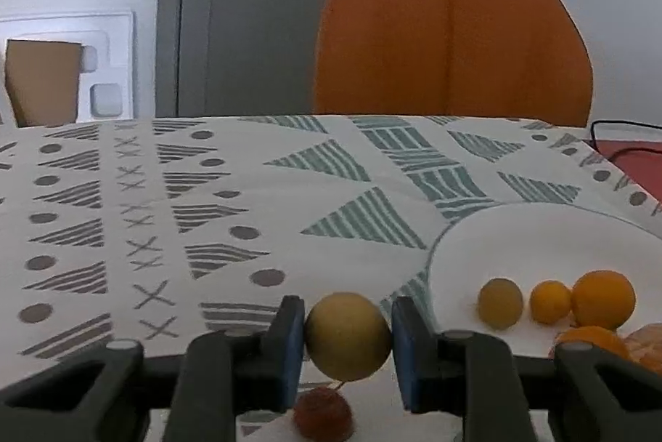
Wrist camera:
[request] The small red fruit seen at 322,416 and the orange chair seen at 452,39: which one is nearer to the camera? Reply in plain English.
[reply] Measured from the camera, the closer of the small red fruit seen at 322,416 and the orange chair seen at 452,39 is the small red fruit.
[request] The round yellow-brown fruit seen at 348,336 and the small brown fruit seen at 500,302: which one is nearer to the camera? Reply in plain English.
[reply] Measured from the camera, the closer of the round yellow-brown fruit seen at 348,336 and the small brown fruit seen at 500,302 is the round yellow-brown fruit.
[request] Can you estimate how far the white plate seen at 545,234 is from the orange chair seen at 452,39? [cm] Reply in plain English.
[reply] The orange chair seen at 452,39 and the white plate seen at 545,234 are 53.9 centimetres apart.
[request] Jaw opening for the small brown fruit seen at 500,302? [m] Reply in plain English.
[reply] The breadth of the small brown fruit seen at 500,302 is about 0.027 metres.
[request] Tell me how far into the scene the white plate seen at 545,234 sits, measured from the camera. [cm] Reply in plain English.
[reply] From the lens, the white plate seen at 545,234 is about 33.2 centimetres away.
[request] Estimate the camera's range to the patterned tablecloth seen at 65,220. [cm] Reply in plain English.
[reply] From where the picture was taken, the patterned tablecloth seen at 65,220 is about 30.9 centimetres away.
